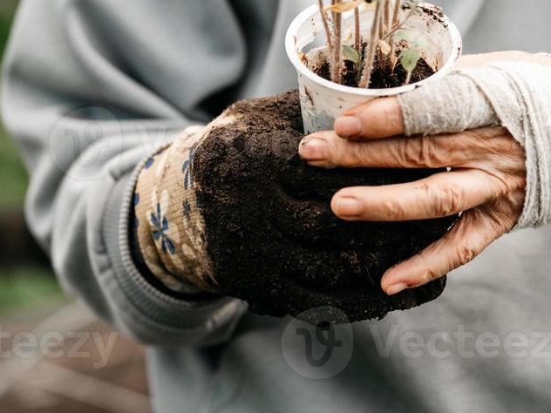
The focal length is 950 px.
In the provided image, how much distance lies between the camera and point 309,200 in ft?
3.66

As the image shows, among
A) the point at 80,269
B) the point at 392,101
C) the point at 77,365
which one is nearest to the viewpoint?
the point at 392,101

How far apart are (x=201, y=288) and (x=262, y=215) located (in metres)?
0.26

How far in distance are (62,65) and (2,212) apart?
2.91 metres

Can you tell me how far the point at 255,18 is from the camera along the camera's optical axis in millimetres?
1585

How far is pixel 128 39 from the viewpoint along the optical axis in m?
1.56

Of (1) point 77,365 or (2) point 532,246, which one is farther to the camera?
(1) point 77,365

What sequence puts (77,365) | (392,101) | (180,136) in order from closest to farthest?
(392,101) < (180,136) < (77,365)

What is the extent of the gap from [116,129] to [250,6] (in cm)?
30

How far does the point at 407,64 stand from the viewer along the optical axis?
1040mm

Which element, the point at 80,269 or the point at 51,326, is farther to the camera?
the point at 51,326

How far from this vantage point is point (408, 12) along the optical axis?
113 centimetres

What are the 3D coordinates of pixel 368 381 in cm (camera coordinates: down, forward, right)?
(27, 146, 14)

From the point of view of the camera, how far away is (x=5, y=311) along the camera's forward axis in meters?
3.87

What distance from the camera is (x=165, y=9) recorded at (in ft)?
5.21

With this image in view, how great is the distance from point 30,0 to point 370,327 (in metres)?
0.80

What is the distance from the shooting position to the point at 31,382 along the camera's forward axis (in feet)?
10.7

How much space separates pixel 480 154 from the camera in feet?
3.59

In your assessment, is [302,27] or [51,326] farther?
[51,326]

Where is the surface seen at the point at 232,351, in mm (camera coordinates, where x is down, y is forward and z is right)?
(233, 1560, -67)

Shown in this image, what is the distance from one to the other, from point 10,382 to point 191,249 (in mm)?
2176

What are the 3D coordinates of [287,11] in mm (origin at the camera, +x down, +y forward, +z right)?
(-296, 1442, 18)
